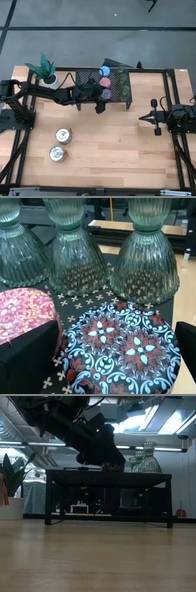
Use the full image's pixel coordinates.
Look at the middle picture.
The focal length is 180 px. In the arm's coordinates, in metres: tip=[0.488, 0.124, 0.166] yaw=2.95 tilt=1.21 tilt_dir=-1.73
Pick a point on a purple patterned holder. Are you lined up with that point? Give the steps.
Purple patterned holder: pixel (122, 348)
Spot straight below the gripper: (115, 328)
Gap right in the image ≈ 0.002 m
Gap up in the image ≈ -0.018 m
Image right, in the arm's axes = (cos(yaw), sin(yaw)) = (cos(2.95), sin(2.95)) = (-0.982, 0.190)
Image up, in the arm's axes = (-sin(yaw), cos(yaw)) = (-0.190, -0.982)
Move = gap right * image right + gap up * image up = 0.002 * (-0.982, 0.190) + (-0.018) * (-0.190, -0.982) = (0.001, 0.018) m
New position = tip + move = (0.488, 0.124) + (0.001, 0.018) = (0.489, 0.142) m
Distance to move = sqrt(0.001^2 + 0.018^2) = 0.018 m
Lined up (within 0.02 m)? 0.018 < 0.02, so yes
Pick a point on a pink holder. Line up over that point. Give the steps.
Pink holder: pixel (6, 320)
Spot straight below the gripper: (115, 328)
Gap right in the image ≈ -0.070 m
Gap up in the image ≈ 0.005 m
Image right, in the arm's axes = (cos(yaw), sin(yaw)) = (cos(2.95), sin(2.95)) = (-0.982, 0.190)
Image up, in the arm's axes = (-sin(yaw), cos(yaw)) = (-0.190, -0.982)
Move = gap right * image right + gap up * image up = -0.070 * (-0.982, 0.190) + 0.005 * (-0.190, -0.982) = (0.068, -0.018) m
New position = tip + move = (0.488, 0.124) + (0.068, -0.018) = (0.556, 0.106) m
Distance to move = sqrt(0.068^2 + (-0.018)^2) = 0.070 m
Lined up before moving (within 0.02 m)? 0.070 >= 0.02, so no
